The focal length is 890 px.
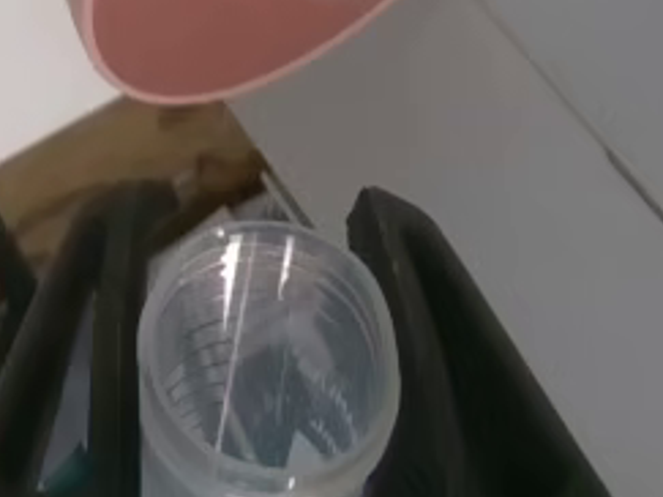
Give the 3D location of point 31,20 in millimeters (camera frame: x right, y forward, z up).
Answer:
(-112, 318, 85)

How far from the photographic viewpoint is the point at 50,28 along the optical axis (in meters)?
0.330

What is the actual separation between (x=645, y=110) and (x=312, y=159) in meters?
0.229

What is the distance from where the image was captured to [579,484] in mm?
84

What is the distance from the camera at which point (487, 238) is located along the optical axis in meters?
0.500

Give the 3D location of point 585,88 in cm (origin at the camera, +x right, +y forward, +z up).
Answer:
(11.3, 43.1, 7.3)

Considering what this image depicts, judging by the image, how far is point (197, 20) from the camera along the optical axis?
0.289 m

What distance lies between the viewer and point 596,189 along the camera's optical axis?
17.98 inches

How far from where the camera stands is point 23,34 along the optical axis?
322mm

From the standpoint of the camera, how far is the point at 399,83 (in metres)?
0.524

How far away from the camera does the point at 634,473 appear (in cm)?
48.2

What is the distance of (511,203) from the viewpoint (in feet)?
1.599

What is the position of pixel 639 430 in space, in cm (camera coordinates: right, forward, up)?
(15.1, 47.3, -9.1)
